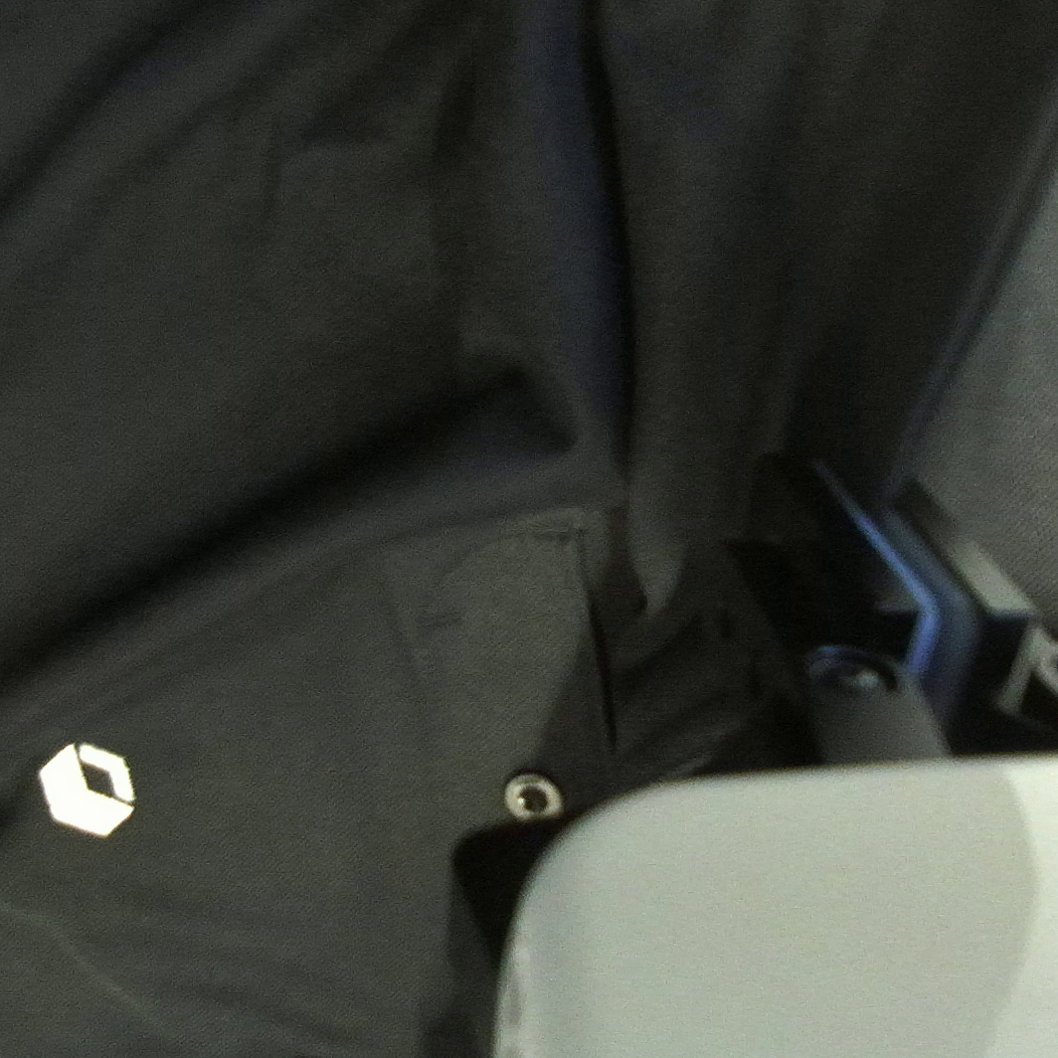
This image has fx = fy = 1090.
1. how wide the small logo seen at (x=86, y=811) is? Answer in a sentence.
The small logo seen at (x=86, y=811) has a width of 2.1 centimeters.
